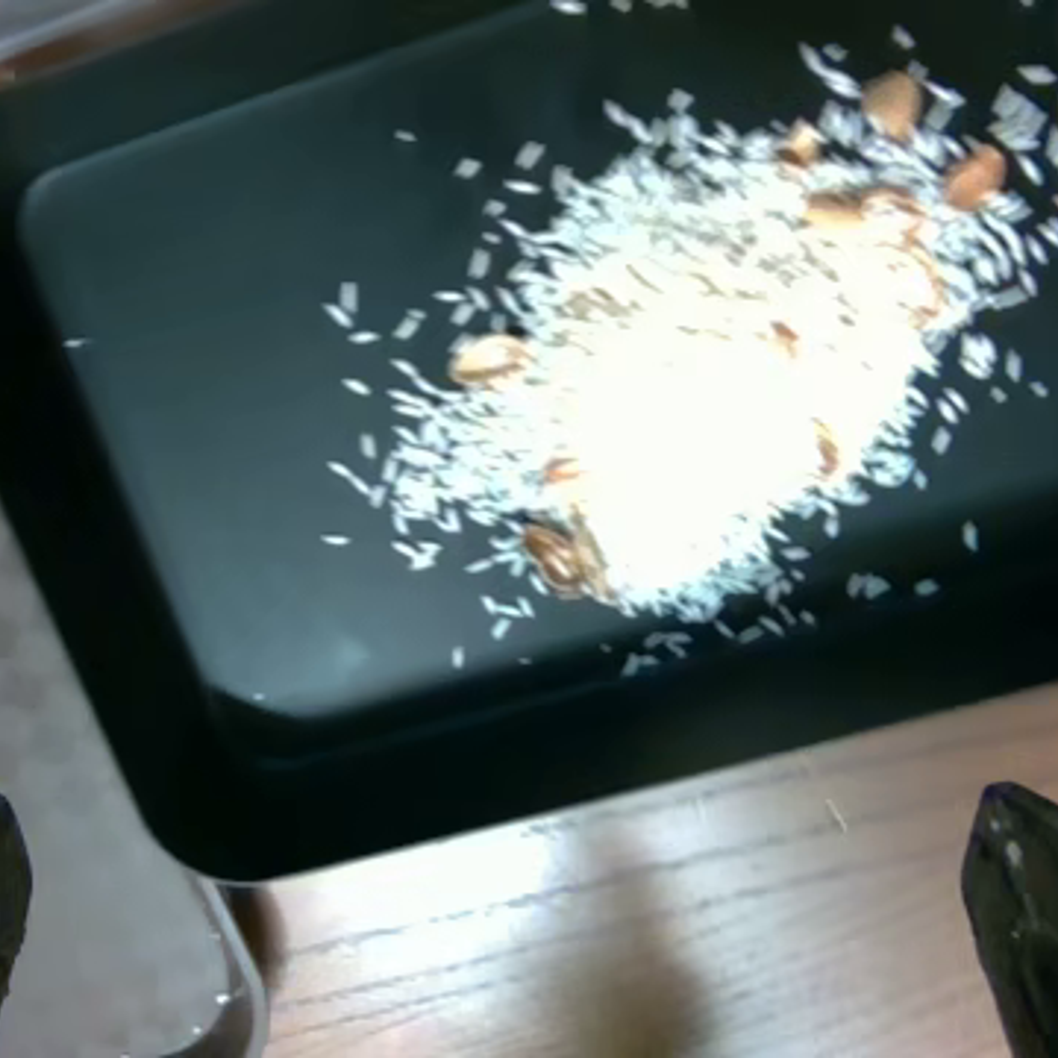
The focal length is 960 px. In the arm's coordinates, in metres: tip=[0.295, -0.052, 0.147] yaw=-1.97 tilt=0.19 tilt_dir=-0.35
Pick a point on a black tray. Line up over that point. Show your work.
Black tray: pixel (142, 204)
Where the gripper would land: (484, 512)
Offset right in the picture ~ -0.084 m
Offset up in the picture ~ 0.075 m
Picture right, in the arm's axes = (cos(yaw), sin(yaw)) = (cos(-1.97), sin(-1.97)) = (-0.389, -0.921)
Picture up, in the arm's axes = (-sin(yaw), cos(yaw)) = (0.921, -0.389)
Move = offset right * picture right + offset up * picture up = -0.084 * (-0.389, -0.921) + 0.075 * (0.921, -0.389) = (0.102, 0.048) m
Goal = tip + move = (0.295, -0.052) + (0.102, 0.048) = (0.397, -0.004) m
Distance to move = sqrt(0.102**2 + 0.048**2) = 0.113 m
Lined up already (within 0.02 m)? 0.113 >= 0.02, so no
